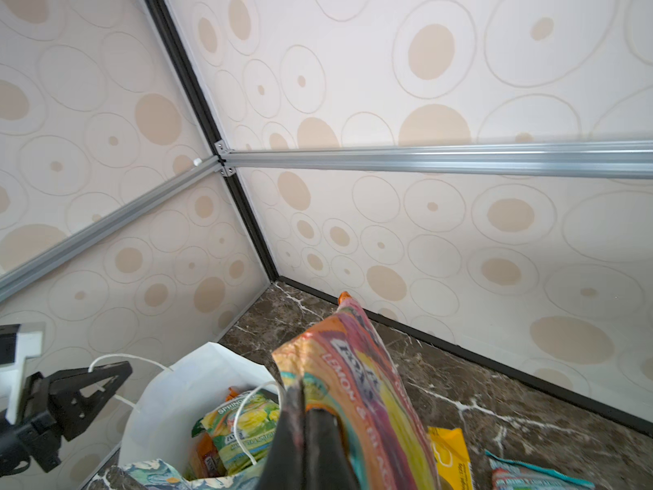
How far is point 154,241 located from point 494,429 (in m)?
0.805

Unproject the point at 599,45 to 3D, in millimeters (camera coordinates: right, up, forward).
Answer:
(270, 186, 292)

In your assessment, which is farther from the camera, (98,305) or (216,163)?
(216,163)

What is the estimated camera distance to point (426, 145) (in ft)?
1.442

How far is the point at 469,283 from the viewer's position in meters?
0.556

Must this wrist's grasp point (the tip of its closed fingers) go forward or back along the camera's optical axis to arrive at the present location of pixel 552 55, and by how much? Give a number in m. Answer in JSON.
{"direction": "forward", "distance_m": 0.218}

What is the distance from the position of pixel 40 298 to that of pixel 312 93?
645 mm

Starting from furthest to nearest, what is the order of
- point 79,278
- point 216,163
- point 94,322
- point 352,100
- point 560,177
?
point 216,163 > point 94,322 > point 79,278 > point 352,100 > point 560,177

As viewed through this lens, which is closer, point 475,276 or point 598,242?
point 598,242

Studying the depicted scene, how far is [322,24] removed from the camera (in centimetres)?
41.9

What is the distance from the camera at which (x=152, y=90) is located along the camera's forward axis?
0.595 metres

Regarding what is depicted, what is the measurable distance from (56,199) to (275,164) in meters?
0.436

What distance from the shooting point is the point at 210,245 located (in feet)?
2.574

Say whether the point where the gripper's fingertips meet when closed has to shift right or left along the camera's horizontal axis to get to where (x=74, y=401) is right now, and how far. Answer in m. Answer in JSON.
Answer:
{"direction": "left", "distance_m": 0.292}

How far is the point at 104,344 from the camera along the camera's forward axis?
60.3cm

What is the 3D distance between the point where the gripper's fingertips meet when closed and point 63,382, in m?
0.384

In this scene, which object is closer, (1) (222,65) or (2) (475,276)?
(2) (475,276)

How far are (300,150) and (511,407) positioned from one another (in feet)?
2.008

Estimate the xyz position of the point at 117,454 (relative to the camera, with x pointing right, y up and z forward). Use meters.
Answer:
(-0.493, -0.461, 0.611)

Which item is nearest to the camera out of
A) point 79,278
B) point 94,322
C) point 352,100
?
point 352,100

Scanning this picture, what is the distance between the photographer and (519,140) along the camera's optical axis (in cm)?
37.2

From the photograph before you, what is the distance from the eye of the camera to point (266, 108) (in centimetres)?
57.9

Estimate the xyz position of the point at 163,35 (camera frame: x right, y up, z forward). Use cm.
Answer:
(-36.6, 43.9, 58.2)

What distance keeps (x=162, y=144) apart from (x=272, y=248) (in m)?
0.430

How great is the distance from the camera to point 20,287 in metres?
0.454

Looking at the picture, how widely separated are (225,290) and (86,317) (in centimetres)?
35.8

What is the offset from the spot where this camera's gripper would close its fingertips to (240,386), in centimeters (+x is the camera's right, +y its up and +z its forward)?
(-15.7, -20.3, 42.0)
